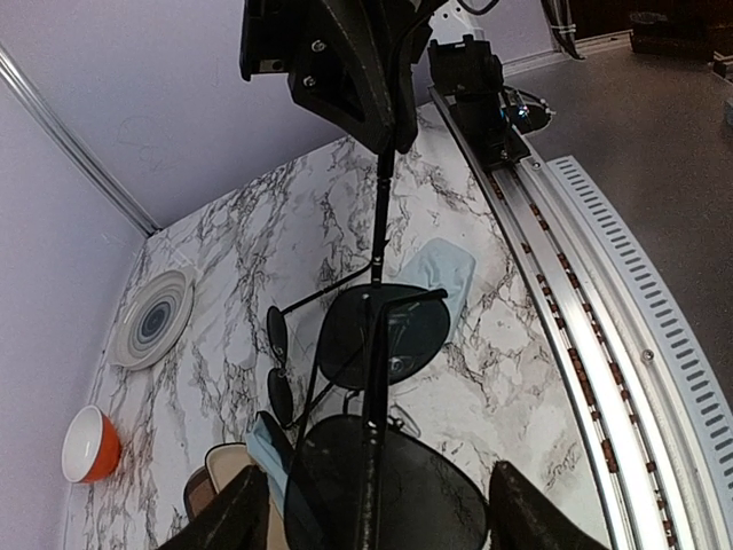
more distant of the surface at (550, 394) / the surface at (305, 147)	The surface at (305, 147)
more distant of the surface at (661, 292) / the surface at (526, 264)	The surface at (526, 264)
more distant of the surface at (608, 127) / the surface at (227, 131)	The surface at (227, 131)
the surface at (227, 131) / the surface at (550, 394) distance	73.5cm
